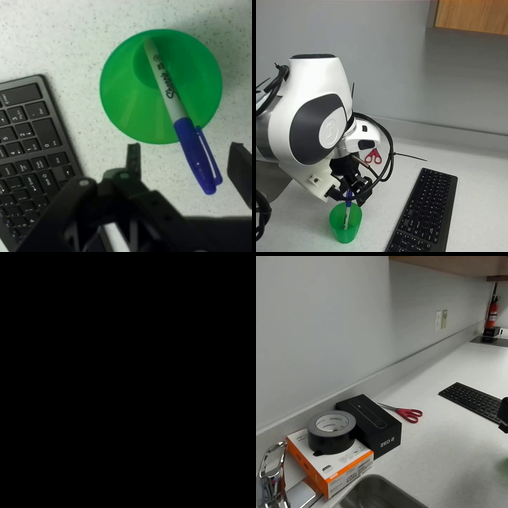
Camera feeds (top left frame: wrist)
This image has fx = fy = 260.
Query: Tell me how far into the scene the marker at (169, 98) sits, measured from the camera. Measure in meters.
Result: 0.183 m
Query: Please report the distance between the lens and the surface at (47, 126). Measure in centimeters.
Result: 27.1 cm
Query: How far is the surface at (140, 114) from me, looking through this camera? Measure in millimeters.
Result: 211 mm
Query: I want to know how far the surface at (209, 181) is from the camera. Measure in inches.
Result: 5.9 in
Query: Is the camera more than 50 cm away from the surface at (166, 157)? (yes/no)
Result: no
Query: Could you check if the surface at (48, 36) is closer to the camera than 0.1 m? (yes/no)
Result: no
